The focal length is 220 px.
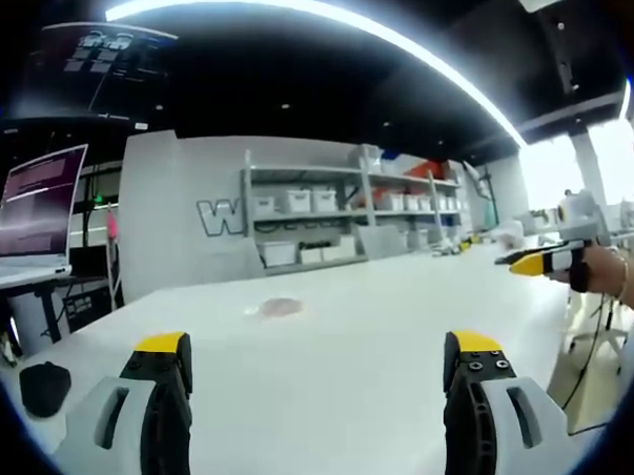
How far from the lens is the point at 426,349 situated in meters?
0.207

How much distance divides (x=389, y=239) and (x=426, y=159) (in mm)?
3812

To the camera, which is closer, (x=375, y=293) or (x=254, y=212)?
(x=375, y=293)

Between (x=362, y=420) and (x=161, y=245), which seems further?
(x=161, y=245)

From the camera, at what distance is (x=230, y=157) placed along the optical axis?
109.17 inches

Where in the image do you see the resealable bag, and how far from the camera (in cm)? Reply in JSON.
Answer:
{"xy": [279, 308], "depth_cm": 46.7}

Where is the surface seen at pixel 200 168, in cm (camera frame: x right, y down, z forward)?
(-153.6, -91.1, 255.8)

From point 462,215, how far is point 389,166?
2.144 m

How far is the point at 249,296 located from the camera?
68.1cm

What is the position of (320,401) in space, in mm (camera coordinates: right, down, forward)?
(3, 137, 150)

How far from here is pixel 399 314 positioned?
348 mm

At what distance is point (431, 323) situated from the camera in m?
0.277

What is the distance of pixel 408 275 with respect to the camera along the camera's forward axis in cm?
69.5

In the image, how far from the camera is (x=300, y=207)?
245.7 cm

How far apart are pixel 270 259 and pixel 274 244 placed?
0.181 m

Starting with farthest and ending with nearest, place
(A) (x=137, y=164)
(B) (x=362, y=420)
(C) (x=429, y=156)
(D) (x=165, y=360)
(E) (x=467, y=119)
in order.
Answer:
(C) (x=429, y=156)
(E) (x=467, y=119)
(A) (x=137, y=164)
(B) (x=362, y=420)
(D) (x=165, y=360)

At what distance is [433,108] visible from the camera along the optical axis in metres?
2.673

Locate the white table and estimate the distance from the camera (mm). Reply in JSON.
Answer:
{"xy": [396, 333], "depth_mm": 271}

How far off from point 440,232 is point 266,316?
3688mm
